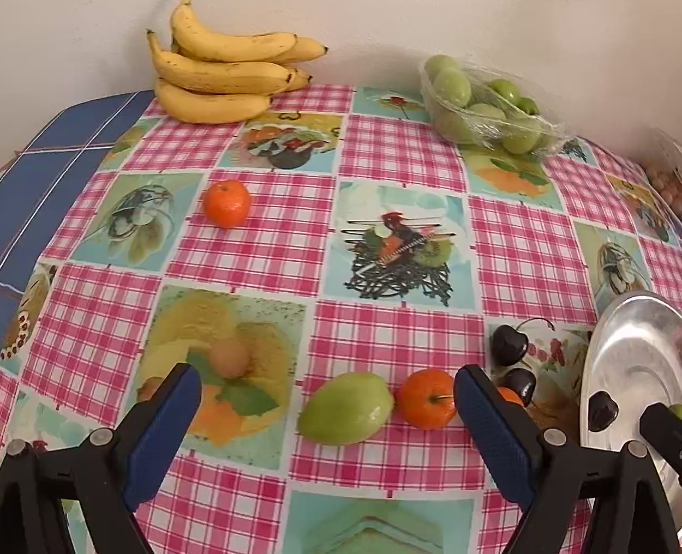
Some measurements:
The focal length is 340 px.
The spot at (233, 119) is at a depth of 34.1 centimetres.
Seen from the camera, of the spot at (198, 327) and the spot at (99, 169) the further one is the spot at (99, 169).
As the crow flies, the spot at (198, 327) to the spot at (277, 354) is 6.1 centimetres.
When the spot at (455, 44) and the spot at (199, 171) are compared by distance to the camera, the closer is the spot at (199, 171).
